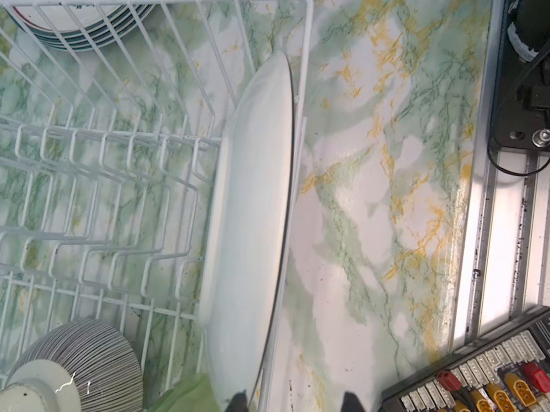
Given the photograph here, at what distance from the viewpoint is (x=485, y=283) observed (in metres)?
0.26

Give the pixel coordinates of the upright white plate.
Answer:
(247, 212)

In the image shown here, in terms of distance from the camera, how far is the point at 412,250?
27.3cm

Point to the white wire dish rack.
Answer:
(83,191)

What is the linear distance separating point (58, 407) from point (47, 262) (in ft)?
0.52

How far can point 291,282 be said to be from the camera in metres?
0.29

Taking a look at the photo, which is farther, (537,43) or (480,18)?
(480,18)

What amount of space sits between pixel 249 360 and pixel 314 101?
0.24 m

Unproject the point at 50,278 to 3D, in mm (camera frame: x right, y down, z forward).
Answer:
(-228, 70, 350)

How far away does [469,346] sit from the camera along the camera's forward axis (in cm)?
24.5

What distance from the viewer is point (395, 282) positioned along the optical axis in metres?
0.27

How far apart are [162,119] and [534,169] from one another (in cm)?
33.7

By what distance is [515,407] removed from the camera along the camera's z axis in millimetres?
216

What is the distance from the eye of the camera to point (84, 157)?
363mm

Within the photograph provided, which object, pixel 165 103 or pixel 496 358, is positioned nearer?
pixel 496 358

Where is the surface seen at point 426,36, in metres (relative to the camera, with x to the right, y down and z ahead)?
(0.137, -0.142, 0.298)

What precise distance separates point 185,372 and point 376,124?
0.894 feet

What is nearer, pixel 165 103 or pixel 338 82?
pixel 338 82

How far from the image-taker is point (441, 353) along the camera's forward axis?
0.26 meters
